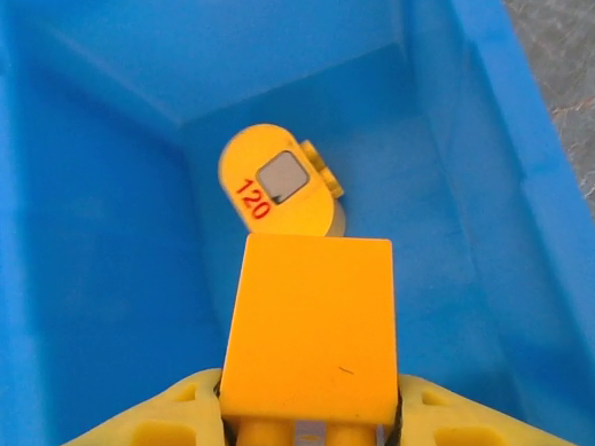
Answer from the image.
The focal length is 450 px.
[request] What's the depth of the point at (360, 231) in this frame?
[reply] approx. 21.4 cm
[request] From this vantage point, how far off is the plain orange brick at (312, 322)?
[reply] approx. 8.5 cm
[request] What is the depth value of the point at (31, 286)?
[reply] approx. 13.0 cm
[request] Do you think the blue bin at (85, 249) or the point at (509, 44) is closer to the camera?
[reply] the point at (509, 44)
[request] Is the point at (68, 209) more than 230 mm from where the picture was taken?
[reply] no
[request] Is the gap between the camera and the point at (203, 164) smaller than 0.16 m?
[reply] no
